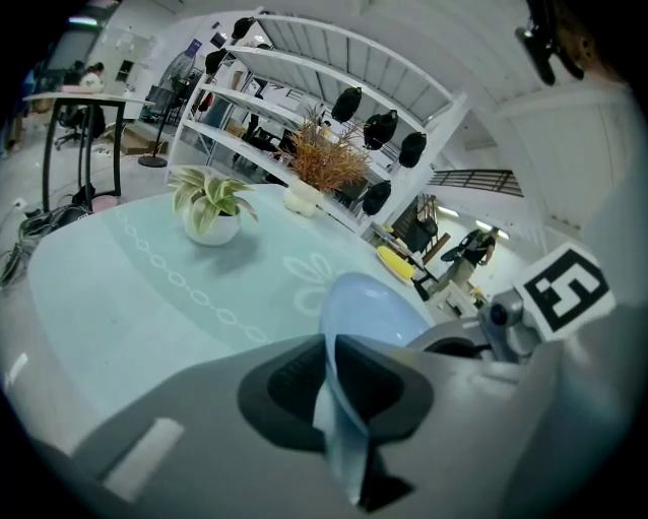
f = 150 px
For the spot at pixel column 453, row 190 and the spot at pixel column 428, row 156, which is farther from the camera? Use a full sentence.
Of the spot at pixel column 453, row 190 and the spot at pixel column 428, row 156, the more distant from the viewpoint is the spot at pixel column 453, row 190.
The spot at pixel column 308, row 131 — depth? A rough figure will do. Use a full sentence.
From where the picture was taken, the spot at pixel column 308, row 131 is about 28 cm away.
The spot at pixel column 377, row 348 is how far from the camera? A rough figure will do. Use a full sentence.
In this image, the depth of the spot at pixel column 377, row 348 is roughly 8 cm.
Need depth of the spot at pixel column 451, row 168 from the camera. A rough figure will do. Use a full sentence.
Looking through the camera, the spot at pixel column 451, row 168 is about 390 cm away.
